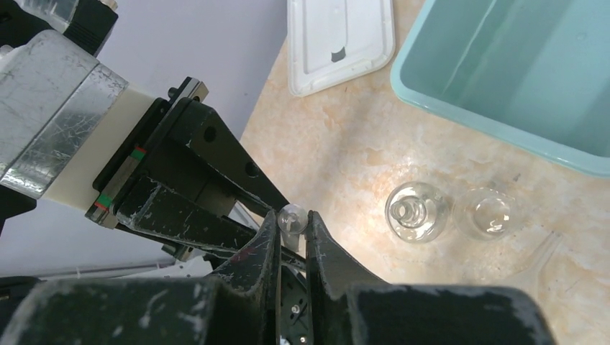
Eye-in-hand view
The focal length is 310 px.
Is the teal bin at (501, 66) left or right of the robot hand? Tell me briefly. Hmm, right.
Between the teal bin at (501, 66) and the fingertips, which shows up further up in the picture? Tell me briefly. The teal bin at (501, 66) is further up in the picture.
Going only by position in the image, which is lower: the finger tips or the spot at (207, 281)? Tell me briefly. In the image, the spot at (207, 281) appears lower than the finger tips.
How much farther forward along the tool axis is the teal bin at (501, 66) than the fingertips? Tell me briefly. 267 mm or so.
